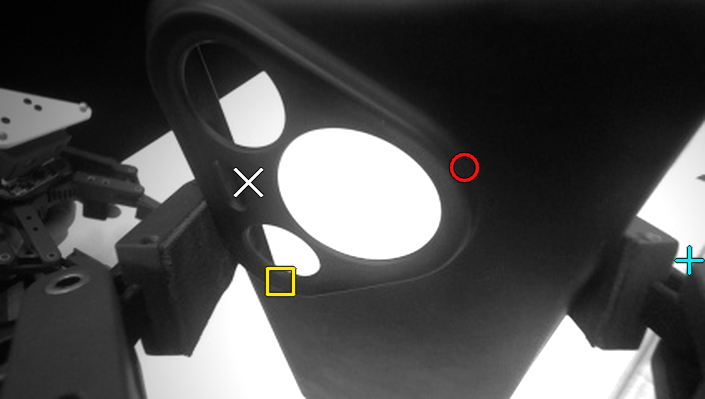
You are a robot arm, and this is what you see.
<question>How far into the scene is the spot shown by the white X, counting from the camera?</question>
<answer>about 7.7cm</answer>
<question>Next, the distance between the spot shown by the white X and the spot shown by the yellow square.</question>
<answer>about 2.9cm</answer>
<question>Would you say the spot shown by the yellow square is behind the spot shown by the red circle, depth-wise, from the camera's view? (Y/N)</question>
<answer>Y</answer>
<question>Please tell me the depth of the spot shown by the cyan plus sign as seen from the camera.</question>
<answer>about 26.0cm</answer>
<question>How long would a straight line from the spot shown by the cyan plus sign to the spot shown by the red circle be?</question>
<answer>about 30.4cm</answer>
